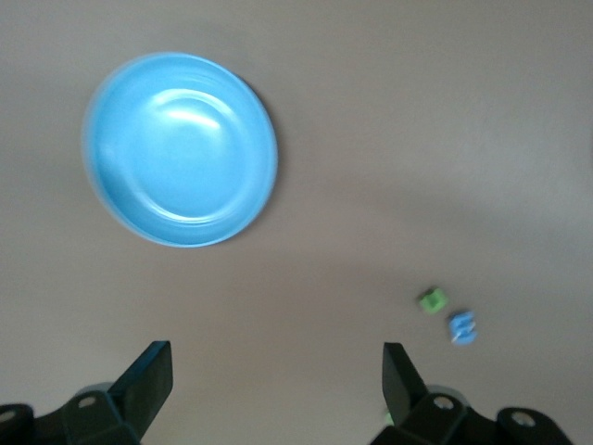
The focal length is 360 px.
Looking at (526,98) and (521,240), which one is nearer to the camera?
(526,98)

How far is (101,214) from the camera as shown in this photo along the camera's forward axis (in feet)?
1.373

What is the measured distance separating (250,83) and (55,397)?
0.484 metres

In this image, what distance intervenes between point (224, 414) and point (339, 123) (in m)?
0.404

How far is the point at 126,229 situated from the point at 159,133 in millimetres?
121

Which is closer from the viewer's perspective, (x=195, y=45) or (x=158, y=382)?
(x=158, y=382)

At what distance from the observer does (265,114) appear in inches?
14.24

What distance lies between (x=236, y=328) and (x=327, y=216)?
0.598ft

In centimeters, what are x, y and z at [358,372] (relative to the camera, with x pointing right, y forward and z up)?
(7.6, 46.1, -18.8)

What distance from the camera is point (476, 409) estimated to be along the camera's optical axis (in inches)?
18.53

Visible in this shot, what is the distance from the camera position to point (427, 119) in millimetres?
384

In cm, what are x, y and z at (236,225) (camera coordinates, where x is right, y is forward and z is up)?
(-6.9, 39.7, 0.1)

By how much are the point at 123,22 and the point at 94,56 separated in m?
0.048

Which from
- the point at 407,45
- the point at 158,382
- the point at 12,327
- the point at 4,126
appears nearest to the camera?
the point at 158,382

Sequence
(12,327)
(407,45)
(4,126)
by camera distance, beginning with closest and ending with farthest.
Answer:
(407,45), (4,126), (12,327)

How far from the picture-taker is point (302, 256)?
42.5 centimetres

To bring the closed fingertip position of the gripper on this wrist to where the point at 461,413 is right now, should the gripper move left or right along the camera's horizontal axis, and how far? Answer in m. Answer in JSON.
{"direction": "right", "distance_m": 0.056}

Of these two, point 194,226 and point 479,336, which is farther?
point 479,336

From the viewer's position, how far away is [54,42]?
375 millimetres

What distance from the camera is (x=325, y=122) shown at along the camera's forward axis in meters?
0.387

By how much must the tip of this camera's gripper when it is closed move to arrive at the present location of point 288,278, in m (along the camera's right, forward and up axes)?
(-0.003, 0.268, 0.000)

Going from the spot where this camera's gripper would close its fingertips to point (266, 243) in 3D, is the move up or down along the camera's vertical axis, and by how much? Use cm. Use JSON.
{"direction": "up", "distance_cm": 4.2}

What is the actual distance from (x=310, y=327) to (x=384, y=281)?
0.107 metres

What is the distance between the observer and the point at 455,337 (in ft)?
1.446

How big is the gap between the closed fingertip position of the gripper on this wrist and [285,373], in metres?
0.326

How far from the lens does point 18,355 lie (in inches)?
18.40

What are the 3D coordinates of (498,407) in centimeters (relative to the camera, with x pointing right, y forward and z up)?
(26.3, 46.9, -23.9)
